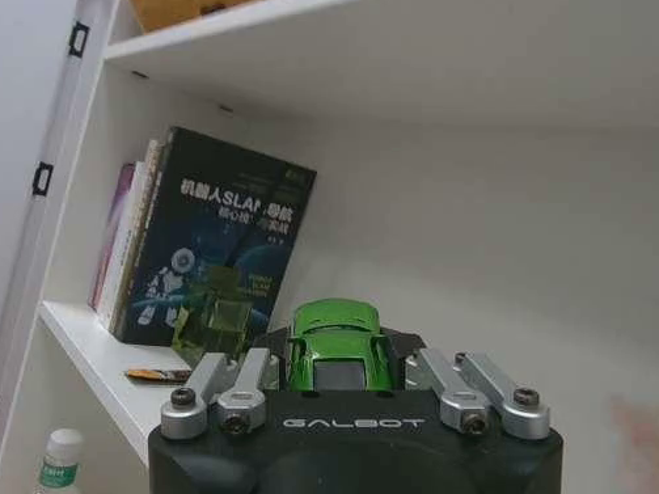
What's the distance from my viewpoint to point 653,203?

38.1 cm

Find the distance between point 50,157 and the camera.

180.0 cm

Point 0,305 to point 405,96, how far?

184.9 cm

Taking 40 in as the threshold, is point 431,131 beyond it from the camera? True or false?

False

